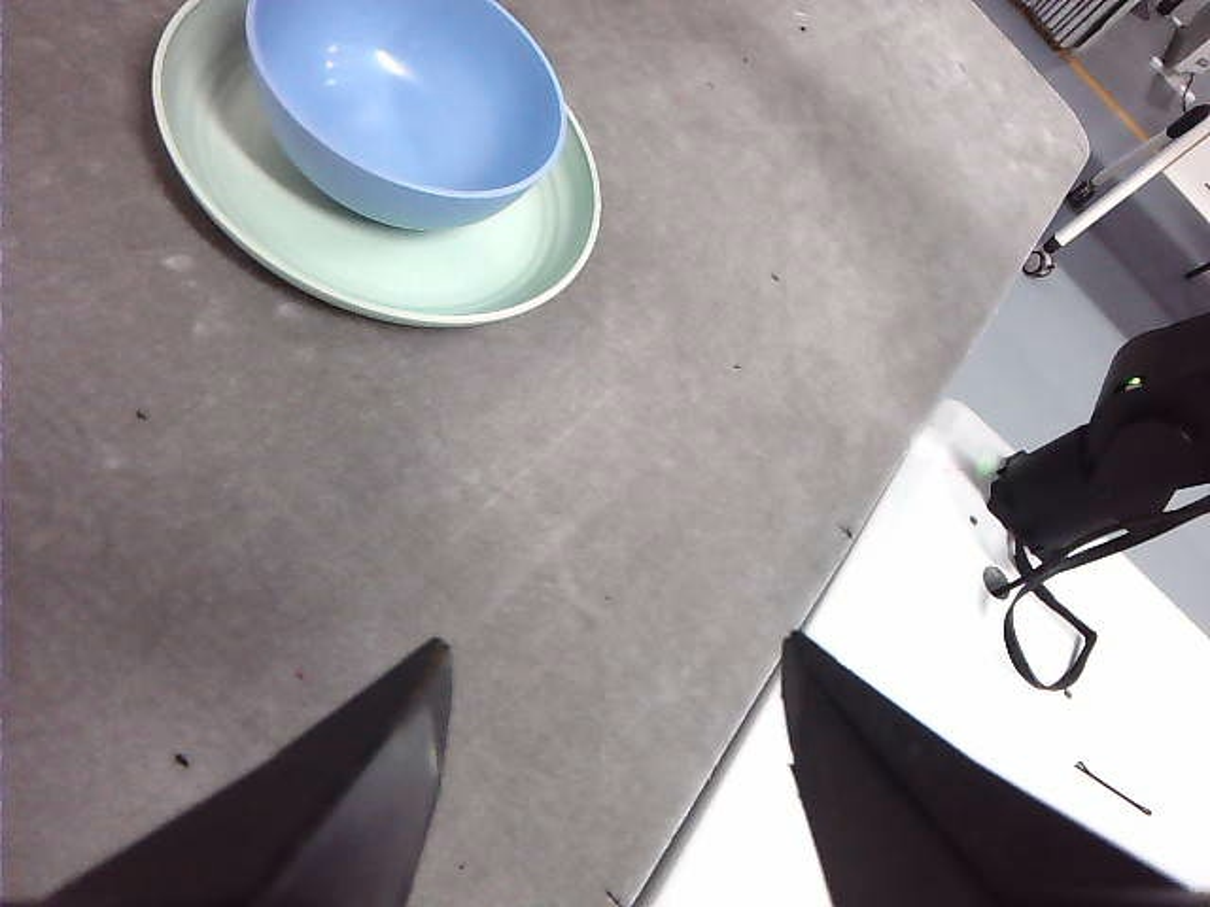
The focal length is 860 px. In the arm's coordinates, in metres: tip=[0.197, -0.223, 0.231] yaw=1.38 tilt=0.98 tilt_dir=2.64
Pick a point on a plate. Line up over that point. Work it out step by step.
Plate: at (494, 269)
Spot straight below the gripper: (367, 852)
Gap right in the picture ~ 0.019 m
Gap up in the picture ~ 0.253 m
Picture right, in the arm's axes = (cos(yaw), sin(yaw)) = (cos(1.38), sin(1.38)) = (0.190, 0.982)
Picture up, in the arm's axes = (-sin(yaw), cos(yaw)) = (-0.982, 0.190)
Move = gap right * picture right + gap up * picture up = 0.019 * (0.190, 0.982) + 0.253 * (-0.982, 0.190) = (-0.245, 0.067) m
Target = tip + move = (0.197, -0.223) + (-0.245, 0.067) = (-0.048, -0.156) m
Distance to move = sqrt((-0.245)**2 + 0.067**2) = 0.254 m
Lined up before moving (within 0.02 m)? 0.254 >= 0.02, so no
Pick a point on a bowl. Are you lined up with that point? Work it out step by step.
Bowl: at (418, 108)
Spot straight below the gripper: (367, 852)
Gap right in the picture ~ -0.028 m (measured in the arm's xy plane; from this camera angle, the point appears right of the landing spot)
Gap up in the picture ~ 0.329 m
Picture right, in the arm's axes = (cos(yaw), sin(yaw)) = (cos(1.38), sin(1.38)) = (0.190, 0.982)
Picture up, in the arm's axes = (-sin(yaw), cos(yaw)) = (-0.982, 0.190)
Move = gap right * picture right + gap up * picture up = -0.028 * (0.190, 0.982) + 0.329 * (-0.982, 0.190) = (-0.328, 0.035) m
Target = tip + move = (0.197, -0.223) + (-0.328, 0.035) = (-0.131, -0.188) m
Distance to move = sqrt((-0.328)**2 + 0.035**2) = 0.330 m
Lined up (within 0.02 m)? 0.330 >= 0.02, so no
